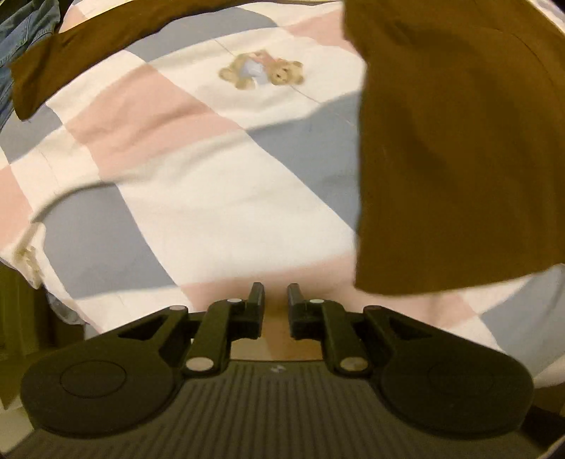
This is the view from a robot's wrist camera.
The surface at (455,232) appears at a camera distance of 7 inches.
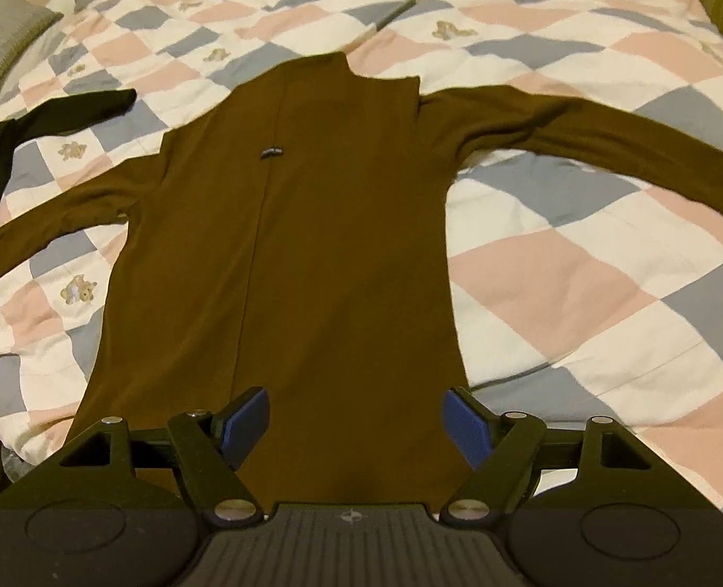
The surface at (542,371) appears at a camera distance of 13 inches.
